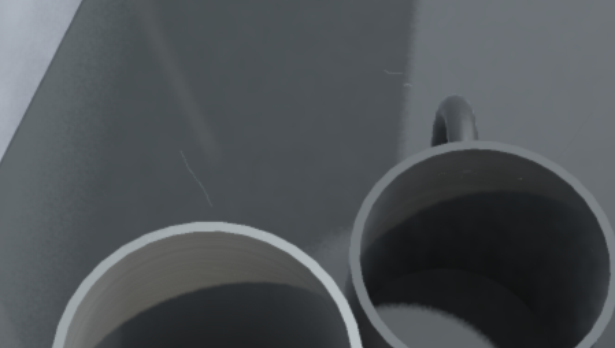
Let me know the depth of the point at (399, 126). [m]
It's roughly 0.547 m from the lens.
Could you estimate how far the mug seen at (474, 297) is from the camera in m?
I'd estimate 0.509 m.
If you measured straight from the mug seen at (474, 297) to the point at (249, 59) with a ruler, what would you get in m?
My estimate is 0.136 m.
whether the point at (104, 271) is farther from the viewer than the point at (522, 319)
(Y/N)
N
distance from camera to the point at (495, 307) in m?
Looks like 0.507 m.
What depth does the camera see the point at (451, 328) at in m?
Maybe 0.503 m.
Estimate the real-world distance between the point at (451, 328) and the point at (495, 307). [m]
It comes to 0.018 m.
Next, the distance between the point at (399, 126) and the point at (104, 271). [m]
About 0.183 m.
